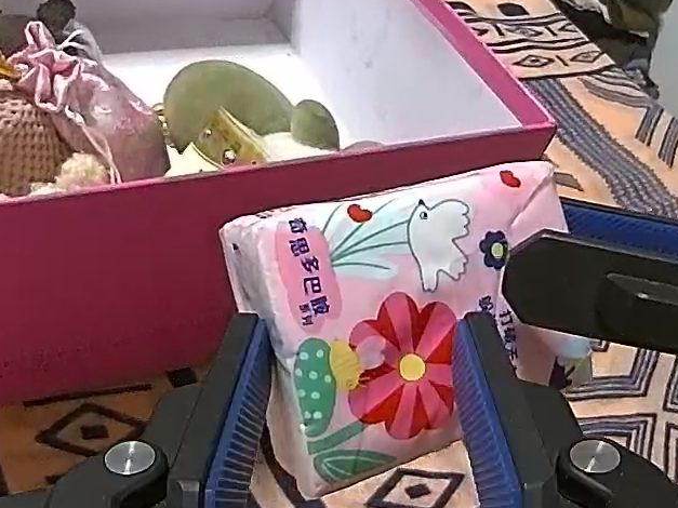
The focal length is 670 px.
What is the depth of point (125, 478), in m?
0.072
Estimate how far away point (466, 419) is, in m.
0.101
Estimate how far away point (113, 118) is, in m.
0.254
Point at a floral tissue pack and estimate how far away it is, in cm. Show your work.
Pixel: (364, 286)
Endpoints: (385, 194), (441, 447)
Span in the image = √((441 - 385)² + (447 - 194)²) = 259 px
Physical span ≈ 5.1 cm
Depth = focal length × physical span / span in the image = 670 × 5.1 / 259 = 13.2 cm
